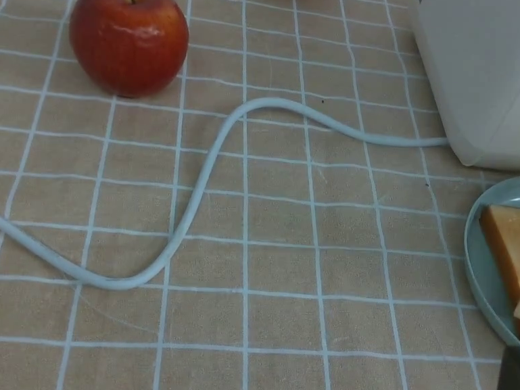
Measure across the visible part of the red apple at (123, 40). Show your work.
Real span ≈ 7.7 cm
Opposite edges: (69, 40), (188, 40)
Span in the image = 188 − 69 = 119 px
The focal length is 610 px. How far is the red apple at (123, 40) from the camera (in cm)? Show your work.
Depth = focal length × real span / span in the image = 610 × 7.7 / 119 = 39.5 cm
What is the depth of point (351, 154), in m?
0.468
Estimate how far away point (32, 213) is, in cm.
36.7
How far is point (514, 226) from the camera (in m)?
0.429
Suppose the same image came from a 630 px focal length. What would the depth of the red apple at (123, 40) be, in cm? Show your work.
Depth = focal length × real span / span in the image = 630 × 7.7 / 119 = 40.8 cm
